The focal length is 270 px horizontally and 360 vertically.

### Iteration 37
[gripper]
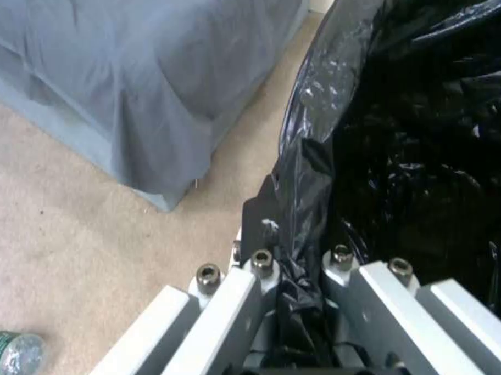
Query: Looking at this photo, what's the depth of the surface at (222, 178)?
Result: ~63.3 centimeters
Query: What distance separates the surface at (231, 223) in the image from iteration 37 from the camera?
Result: ~57.1 centimeters

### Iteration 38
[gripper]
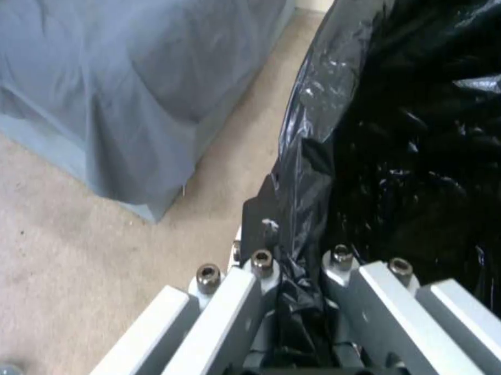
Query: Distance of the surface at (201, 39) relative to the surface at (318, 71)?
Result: ~37.3 centimeters
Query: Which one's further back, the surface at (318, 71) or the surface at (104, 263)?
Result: the surface at (104, 263)
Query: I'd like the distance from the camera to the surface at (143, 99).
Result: ~36.3 centimeters
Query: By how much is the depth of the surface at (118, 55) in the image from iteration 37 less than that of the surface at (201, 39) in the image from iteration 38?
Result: 8.3 centimeters
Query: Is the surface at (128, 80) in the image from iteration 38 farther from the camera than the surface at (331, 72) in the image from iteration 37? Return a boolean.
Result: true
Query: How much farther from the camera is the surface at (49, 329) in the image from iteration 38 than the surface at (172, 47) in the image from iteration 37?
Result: 8.3 centimeters
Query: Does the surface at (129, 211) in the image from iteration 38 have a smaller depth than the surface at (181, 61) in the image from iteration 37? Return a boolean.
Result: false
